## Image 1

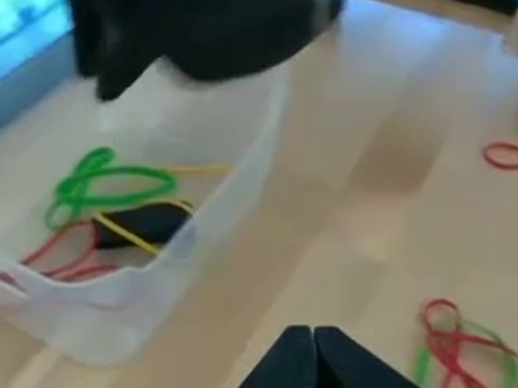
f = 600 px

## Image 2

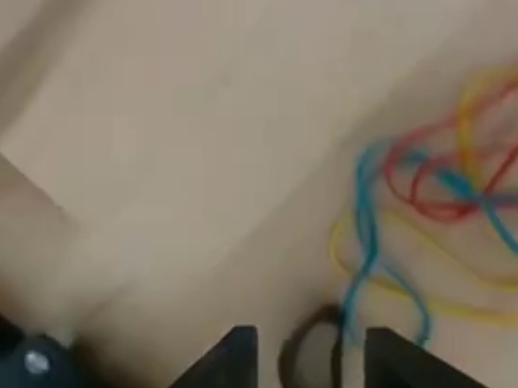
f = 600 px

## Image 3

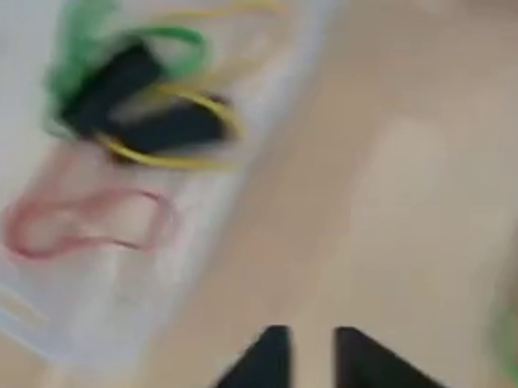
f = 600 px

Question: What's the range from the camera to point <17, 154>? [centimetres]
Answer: 29.9

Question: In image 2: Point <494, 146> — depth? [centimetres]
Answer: 20.3

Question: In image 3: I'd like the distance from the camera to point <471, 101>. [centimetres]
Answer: 28.2

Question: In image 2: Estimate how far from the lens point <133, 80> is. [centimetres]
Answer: 21.4

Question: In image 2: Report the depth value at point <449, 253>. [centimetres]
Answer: 21.3

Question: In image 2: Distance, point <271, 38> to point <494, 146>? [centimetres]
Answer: 8.2

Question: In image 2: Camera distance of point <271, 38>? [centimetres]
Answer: 20.5

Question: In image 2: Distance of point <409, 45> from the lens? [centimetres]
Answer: 19.9

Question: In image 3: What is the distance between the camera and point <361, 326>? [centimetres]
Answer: 27.6

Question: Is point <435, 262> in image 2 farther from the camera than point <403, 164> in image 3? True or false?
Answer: false

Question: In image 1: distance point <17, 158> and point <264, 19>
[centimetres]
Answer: 25.8

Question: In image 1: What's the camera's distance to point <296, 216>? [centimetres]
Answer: 38.9

